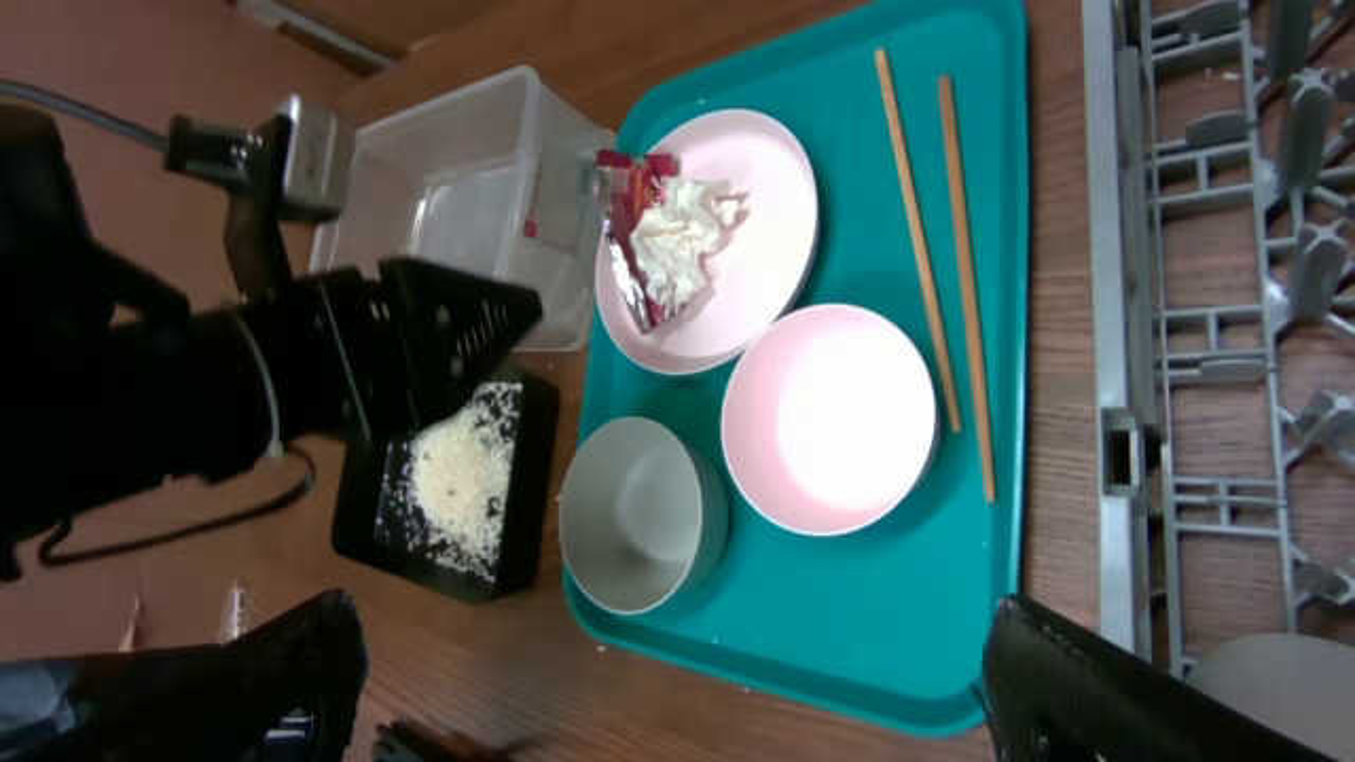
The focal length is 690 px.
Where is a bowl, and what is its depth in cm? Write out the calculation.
Location: (830, 398)
Endpoints: (723, 420), (936, 420)
Apparent span = 936 − 723 = 213 px
Real span ≈ 11.6 cm
Distance = focal length × real span / apparent span = 690 × 11.6 / 213 = 37.6 cm
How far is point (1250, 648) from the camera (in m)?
0.242
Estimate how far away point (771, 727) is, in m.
0.388
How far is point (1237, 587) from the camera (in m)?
0.269
